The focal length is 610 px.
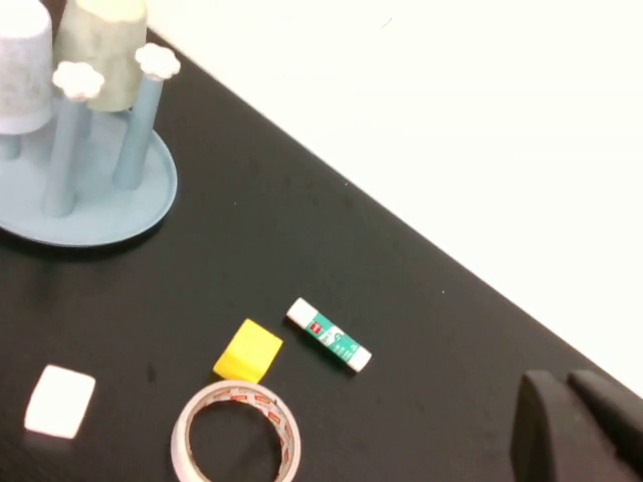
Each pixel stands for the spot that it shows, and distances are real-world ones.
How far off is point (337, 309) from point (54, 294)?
0.824 ft

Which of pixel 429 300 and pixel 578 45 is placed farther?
pixel 429 300

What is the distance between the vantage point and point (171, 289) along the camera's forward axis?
1.702 ft

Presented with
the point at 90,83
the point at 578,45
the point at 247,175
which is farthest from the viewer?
the point at 247,175

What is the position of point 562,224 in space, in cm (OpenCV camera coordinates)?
(26.6, -2.6, 65.5)

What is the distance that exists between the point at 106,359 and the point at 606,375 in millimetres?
557

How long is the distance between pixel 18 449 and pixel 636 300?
0.607m

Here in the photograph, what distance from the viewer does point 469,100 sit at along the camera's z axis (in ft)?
2.065

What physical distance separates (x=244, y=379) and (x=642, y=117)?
0.436 metres

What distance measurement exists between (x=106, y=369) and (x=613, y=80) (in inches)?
19.98

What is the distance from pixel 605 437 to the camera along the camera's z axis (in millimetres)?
90

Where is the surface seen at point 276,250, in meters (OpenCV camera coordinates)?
(-0.037, 0.002, 0.601)

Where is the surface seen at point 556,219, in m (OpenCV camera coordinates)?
(0.259, -0.031, 0.654)

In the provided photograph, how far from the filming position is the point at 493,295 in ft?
2.311

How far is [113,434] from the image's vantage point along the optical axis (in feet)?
1.392

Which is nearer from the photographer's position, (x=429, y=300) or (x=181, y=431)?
(x=181, y=431)

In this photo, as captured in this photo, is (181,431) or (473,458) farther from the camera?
(473,458)

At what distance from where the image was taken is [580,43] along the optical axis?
22.12 inches

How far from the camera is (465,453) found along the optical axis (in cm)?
54.7

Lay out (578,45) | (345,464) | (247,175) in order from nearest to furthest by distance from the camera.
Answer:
(345,464) → (578,45) → (247,175)

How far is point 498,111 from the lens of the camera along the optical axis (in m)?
0.623

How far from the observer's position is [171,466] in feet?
1.403

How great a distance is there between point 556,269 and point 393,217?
0.623 feet
